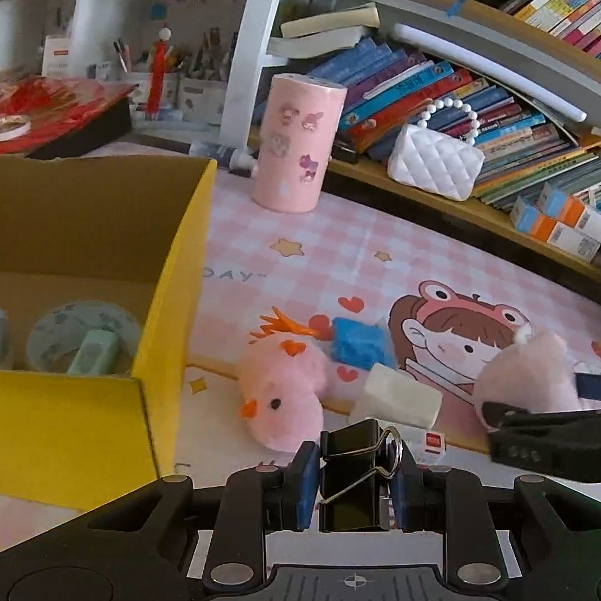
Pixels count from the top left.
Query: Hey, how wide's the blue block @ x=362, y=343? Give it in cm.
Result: Around 5.0 cm.
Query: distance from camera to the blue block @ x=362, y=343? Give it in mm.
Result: Around 321 mm.
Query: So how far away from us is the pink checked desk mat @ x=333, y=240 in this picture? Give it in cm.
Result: Around 46.9 cm.
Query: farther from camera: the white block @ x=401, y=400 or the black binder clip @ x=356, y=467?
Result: The white block.
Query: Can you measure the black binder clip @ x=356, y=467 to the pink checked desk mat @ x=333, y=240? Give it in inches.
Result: Around 15.1 in.
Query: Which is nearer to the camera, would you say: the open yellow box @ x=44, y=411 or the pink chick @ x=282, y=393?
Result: The open yellow box.
